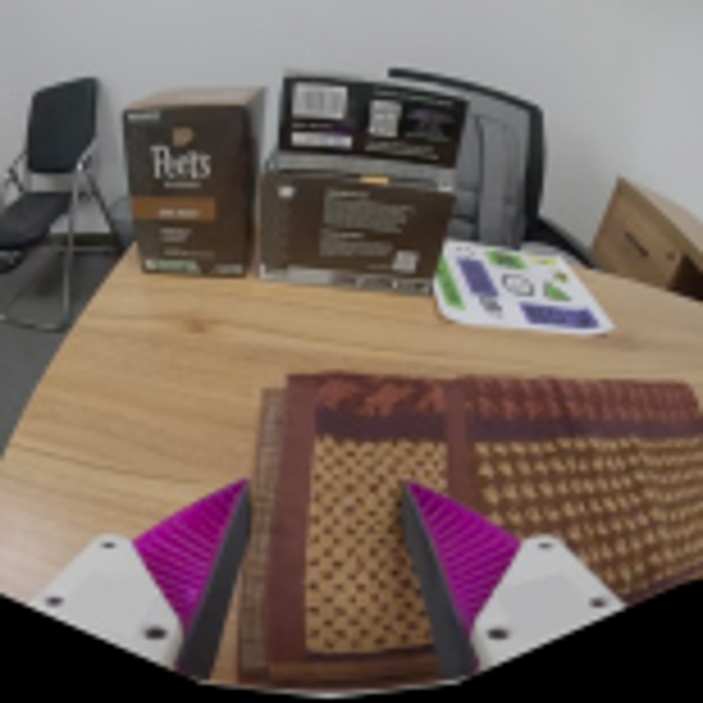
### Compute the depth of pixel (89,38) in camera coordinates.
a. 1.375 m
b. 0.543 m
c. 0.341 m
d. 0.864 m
d

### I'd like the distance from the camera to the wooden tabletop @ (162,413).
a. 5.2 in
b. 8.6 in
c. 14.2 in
b

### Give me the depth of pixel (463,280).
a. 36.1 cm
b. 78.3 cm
a

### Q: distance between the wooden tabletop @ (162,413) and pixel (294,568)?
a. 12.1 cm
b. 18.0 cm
a

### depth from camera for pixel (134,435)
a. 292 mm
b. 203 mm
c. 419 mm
b

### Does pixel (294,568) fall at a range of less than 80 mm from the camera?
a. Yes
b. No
b

